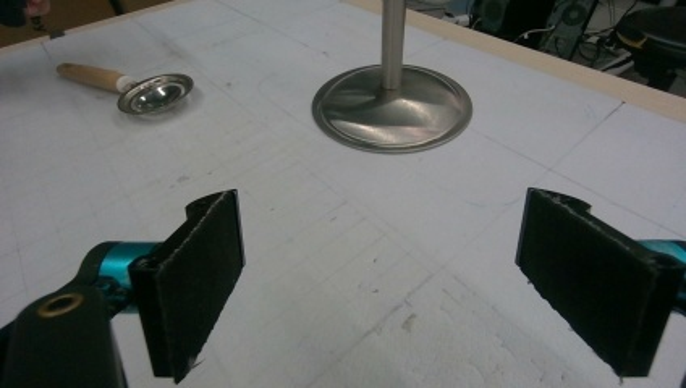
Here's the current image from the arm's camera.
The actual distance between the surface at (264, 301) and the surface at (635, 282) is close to 17 cm.
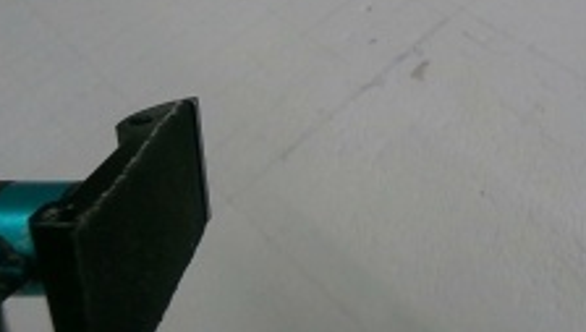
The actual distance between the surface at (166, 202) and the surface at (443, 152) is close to 12 cm.
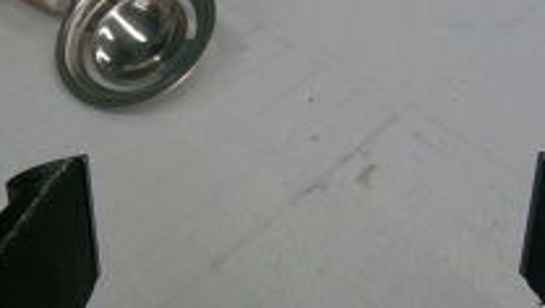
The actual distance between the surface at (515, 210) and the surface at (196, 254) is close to 11 cm.
